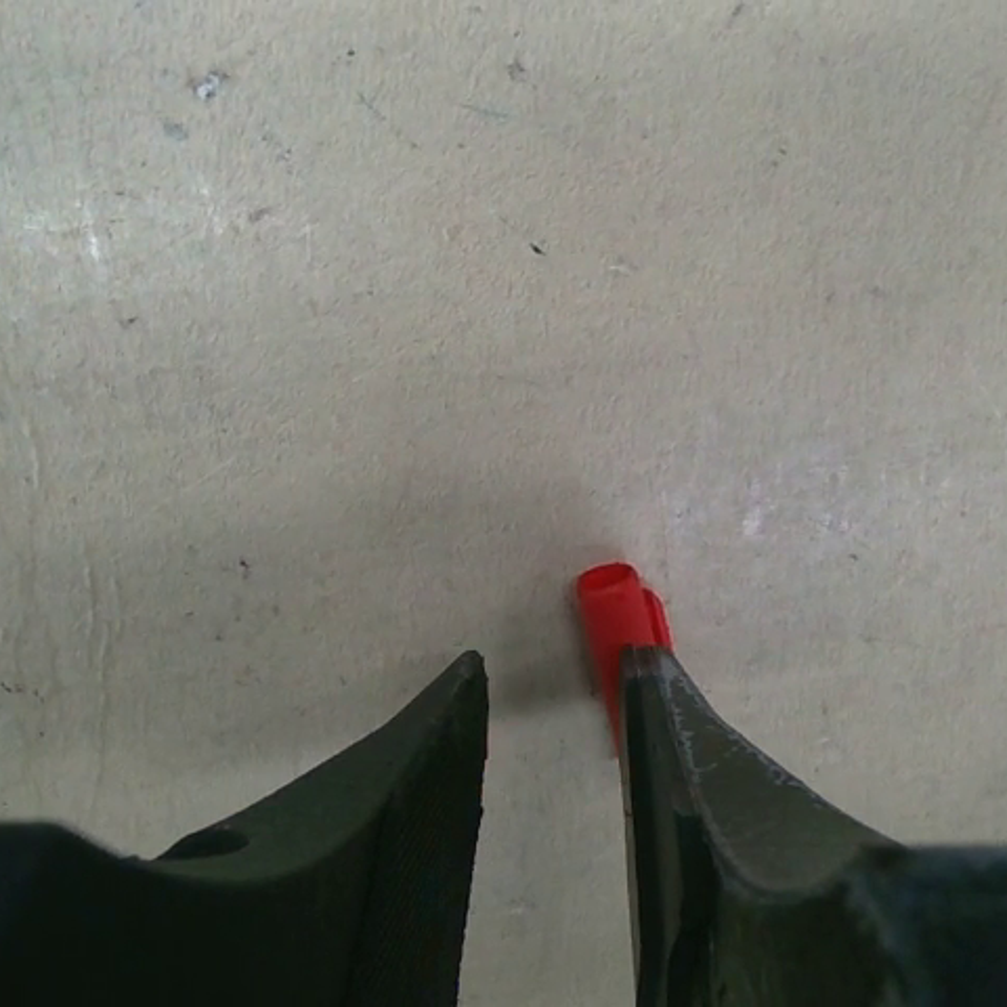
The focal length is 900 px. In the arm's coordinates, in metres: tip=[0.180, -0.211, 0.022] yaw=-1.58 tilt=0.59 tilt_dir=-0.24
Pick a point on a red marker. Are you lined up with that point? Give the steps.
Red marker: pixel (624, 619)
Going straight down, the gripper lands at: (559, 628)
Offset right in the image ≈ 0.011 m
Offset up in the image ≈ 0.005 m
Image right, in the arm's axes = (cos(yaw), sin(yaw)) = (cos(-1.58), sin(-1.58)) = (-0.009, -1.000)
Image up, in the arm's axes = (-sin(yaw), cos(yaw)) = (1.000, -0.009)
Move = offset right * image right + offset up * image up = 0.011 * (-0.009, -1.000) + 0.005 * (1.000, -0.009) = (0.005, -0.011) m
Target = tip + move = (0.180, -0.211) + (0.005, -0.011) = (0.185, -0.222) m
Length of the move = sqrt(0.005^2 + (-0.011)^2) = 0.012 m
Lined up (within 0.02 m)? 0.012 < 0.02, so yes
